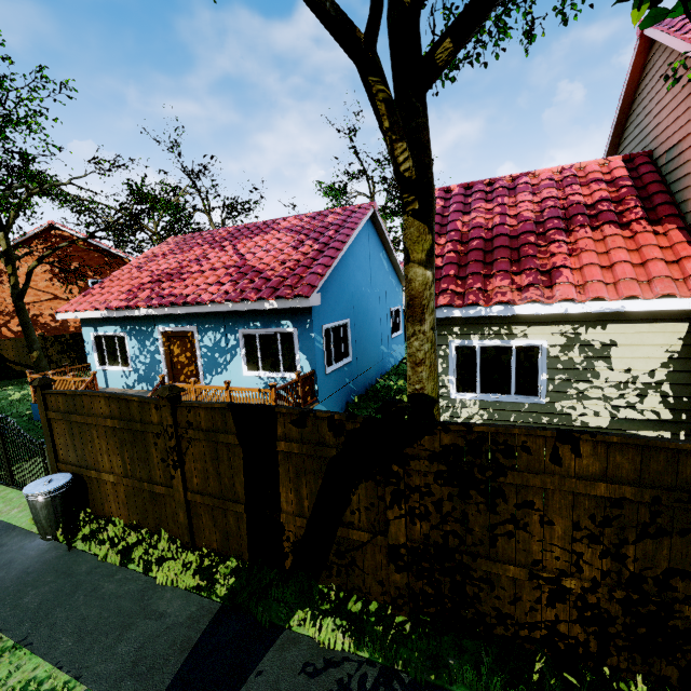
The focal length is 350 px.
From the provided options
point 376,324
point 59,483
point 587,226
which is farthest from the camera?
point 376,324

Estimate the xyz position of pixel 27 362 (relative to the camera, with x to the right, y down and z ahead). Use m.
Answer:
(-18.82, 0.99, 20.45)

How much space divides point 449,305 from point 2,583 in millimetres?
8936

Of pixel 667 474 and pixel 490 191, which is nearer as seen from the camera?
pixel 667 474

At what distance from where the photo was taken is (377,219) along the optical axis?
1362cm

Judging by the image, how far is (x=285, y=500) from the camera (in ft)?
15.0

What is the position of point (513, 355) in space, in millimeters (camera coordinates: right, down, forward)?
(3720, 227, 7656)

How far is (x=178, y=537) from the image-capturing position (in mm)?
5570

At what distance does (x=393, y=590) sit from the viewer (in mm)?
4039

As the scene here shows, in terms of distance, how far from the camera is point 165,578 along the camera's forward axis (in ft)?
15.9

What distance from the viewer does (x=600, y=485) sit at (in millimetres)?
3062

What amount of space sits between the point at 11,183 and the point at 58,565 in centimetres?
1969

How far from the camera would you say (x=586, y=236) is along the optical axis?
7.32m

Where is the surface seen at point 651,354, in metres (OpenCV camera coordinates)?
(5.91, 0.18, 6.67)

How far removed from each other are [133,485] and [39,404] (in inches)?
102

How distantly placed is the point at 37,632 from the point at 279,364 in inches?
263

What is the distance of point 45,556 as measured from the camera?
555cm

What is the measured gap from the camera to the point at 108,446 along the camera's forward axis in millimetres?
5906

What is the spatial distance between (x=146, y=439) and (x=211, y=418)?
1.50m

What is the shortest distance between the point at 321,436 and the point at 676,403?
7106 millimetres

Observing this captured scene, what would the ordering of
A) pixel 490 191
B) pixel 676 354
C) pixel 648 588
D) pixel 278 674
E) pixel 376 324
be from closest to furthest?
1. pixel 648 588
2. pixel 278 674
3. pixel 676 354
4. pixel 490 191
5. pixel 376 324

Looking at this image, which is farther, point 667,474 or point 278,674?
point 278,674

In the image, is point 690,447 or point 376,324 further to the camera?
point 376,324
